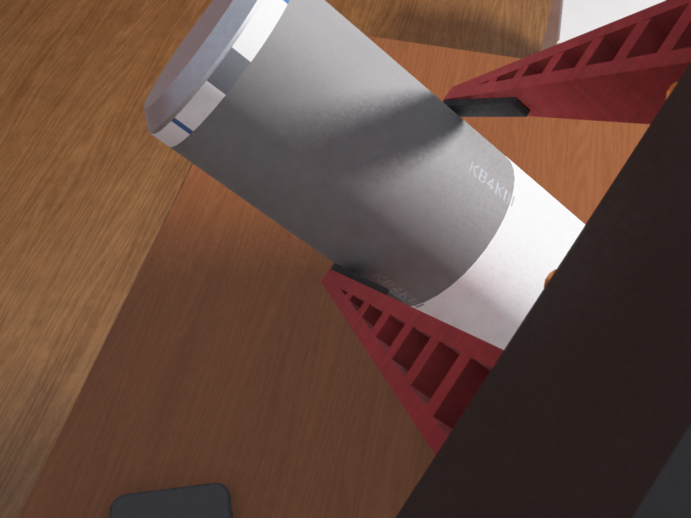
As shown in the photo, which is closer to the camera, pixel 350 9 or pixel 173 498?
pixel 173 498

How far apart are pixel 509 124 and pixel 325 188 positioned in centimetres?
56.3

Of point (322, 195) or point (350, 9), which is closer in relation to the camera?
point (322, 195)

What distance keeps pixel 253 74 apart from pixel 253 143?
0.053 ft

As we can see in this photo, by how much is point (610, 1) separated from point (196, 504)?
1495 mm

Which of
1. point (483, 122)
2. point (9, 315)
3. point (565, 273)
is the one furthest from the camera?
point (9, 315)

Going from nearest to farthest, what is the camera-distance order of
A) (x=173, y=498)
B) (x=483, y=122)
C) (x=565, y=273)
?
(x=565, y=273) → (x=173, y=498) → (x=483, y=122)

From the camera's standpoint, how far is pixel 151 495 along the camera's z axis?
501 mm

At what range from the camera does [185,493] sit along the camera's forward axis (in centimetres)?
50.2

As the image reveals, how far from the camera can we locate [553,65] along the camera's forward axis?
182 mm

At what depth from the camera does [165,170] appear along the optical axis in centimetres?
191.4

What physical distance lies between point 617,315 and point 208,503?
1.433ft

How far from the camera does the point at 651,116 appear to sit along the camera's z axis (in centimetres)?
16.3

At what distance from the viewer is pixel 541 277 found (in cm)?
22.0

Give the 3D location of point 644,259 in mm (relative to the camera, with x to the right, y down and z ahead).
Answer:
(37, 0, 103)

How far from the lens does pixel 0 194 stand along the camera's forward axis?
185.8 centimetres

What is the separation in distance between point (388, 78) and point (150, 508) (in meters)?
0.375

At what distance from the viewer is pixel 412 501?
112 mm

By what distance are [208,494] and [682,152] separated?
1.451ft

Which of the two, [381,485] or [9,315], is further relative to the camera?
[9,315]

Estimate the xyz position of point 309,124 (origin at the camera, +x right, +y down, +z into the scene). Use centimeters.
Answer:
(-0.8, -3.1, 19.1)

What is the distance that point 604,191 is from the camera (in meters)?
0.681

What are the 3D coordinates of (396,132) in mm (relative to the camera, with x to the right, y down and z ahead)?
(12, -31, 199)
